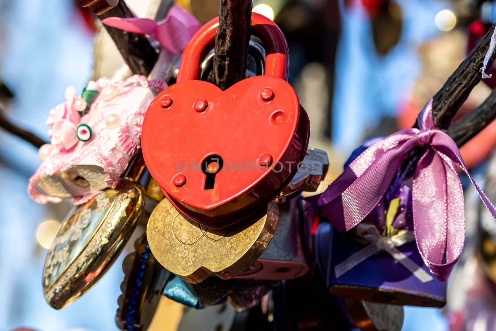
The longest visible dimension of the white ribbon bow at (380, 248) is 2 inches.
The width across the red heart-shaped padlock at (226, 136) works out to 3 inches.
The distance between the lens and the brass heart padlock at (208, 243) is 12 inches.
